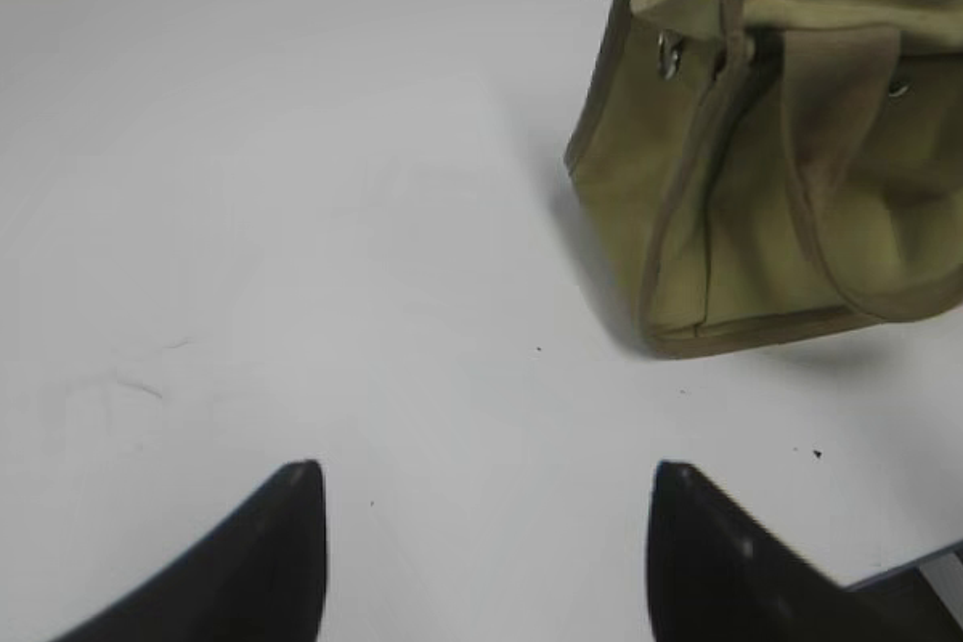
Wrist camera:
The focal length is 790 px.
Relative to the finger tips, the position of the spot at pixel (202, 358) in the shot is higher.
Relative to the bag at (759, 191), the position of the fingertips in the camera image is lower.
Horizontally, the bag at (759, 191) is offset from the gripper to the right.
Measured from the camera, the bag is 35.3 cm away.
